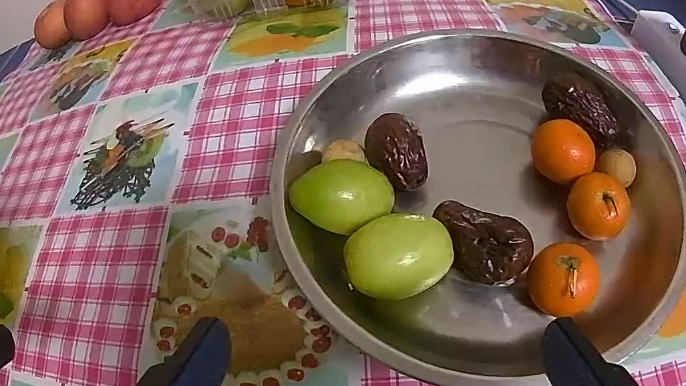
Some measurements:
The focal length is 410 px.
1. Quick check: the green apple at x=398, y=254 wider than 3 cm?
yes
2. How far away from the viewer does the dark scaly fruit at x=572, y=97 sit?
It's about 23 cm away.
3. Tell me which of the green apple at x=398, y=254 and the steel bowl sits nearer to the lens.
the green apple
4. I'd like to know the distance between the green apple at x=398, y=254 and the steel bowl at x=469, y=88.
Roughly 15 cm in a straight line.
